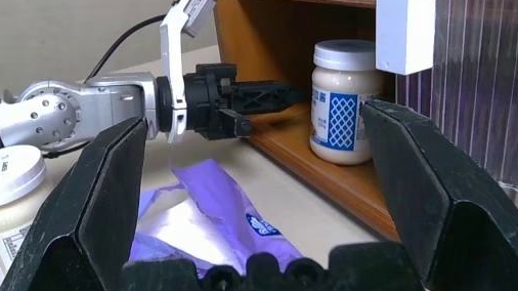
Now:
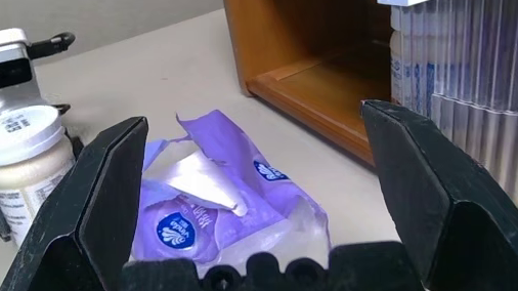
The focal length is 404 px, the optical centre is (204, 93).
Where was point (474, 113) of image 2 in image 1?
hidden
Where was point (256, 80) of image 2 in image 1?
hidden
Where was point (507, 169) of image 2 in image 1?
hidden
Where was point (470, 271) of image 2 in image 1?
on the gripper
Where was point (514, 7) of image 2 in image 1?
[507, 84]
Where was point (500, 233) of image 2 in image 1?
on the gripper
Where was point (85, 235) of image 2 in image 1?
on the gripper
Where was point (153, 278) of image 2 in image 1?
on the gripper
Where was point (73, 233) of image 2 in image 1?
on the gripper
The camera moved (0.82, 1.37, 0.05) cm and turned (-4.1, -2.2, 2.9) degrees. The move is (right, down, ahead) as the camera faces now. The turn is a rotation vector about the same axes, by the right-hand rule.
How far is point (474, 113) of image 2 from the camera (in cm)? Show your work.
Match in image 1: hidden, so can't triangulate
Estimated depth ≈ 20.0 cm
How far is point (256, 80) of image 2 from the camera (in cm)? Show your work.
Match in image 1: hidden, so can't triangulate
Estimated depth ≈ 40.3 cm
